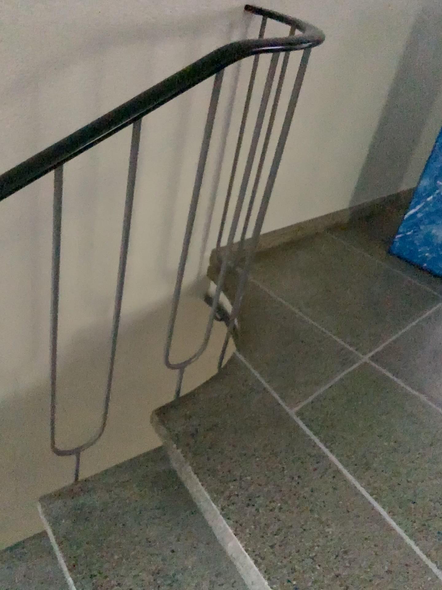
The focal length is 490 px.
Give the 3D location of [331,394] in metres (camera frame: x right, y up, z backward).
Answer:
(0.34, -0.32, -1.52)

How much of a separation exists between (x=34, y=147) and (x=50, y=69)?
19 cm

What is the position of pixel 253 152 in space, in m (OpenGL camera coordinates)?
(0.09, 0.37, -1.36)

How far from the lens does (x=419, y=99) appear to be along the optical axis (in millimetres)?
2559

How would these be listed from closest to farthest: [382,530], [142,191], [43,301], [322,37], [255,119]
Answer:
[255,119], [382,530], [322,37], [43,301], [142,191]

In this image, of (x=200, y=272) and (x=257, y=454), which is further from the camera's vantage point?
(x=200, y=272)

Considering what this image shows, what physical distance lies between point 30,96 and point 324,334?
46.8 inches

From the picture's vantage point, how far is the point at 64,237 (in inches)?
56.3

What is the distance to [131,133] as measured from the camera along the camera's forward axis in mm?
919

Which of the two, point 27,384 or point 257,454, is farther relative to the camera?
point 27,384

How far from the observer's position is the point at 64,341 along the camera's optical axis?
5.40 feet

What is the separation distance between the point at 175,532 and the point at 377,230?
75.8 inches

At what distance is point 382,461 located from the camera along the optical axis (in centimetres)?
133

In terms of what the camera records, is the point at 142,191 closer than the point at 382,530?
No

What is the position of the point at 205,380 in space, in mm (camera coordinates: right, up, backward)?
(-47, -282, -1523)

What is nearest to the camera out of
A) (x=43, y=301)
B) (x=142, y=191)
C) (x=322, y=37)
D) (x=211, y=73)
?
(x=211, y=73)

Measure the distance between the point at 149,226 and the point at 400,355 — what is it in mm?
983

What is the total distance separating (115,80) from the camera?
50.5 inches

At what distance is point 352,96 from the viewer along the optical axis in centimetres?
212

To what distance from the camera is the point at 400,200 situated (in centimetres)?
296

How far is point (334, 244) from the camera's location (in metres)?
2.39

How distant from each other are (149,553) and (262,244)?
1345 millimetres

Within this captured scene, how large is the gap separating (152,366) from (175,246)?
57 cm
